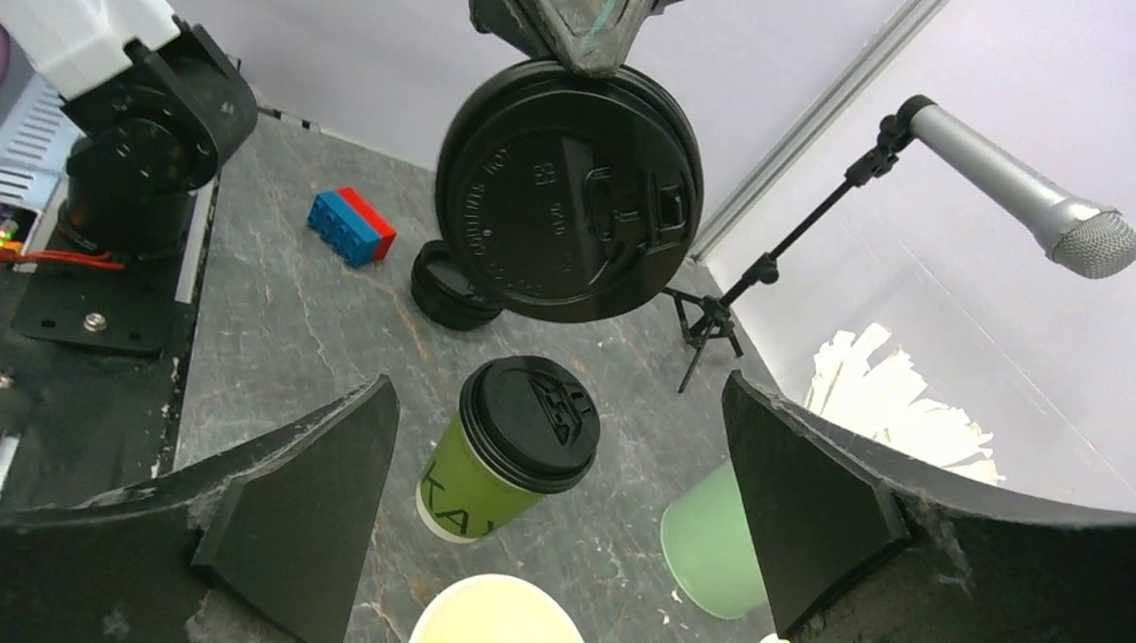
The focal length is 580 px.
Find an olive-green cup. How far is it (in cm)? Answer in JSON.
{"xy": [515, 452], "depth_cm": 31.2}
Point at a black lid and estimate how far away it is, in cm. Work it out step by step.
Location: (570, 164)
Edges: (437, 179), (701, 206)
Apparent size = √((701 − 437)² + (206 − 179)²) = 265 px
Physical size ≈ 8.2 cm
Distance = focal length × physical size / apparent size = 580 × 8.2 / 265 = 17.9 cm
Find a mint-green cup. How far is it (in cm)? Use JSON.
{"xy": [703, 529], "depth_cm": 46.0}
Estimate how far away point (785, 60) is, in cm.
79.3
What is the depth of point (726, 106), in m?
0.822
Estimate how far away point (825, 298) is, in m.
0.822
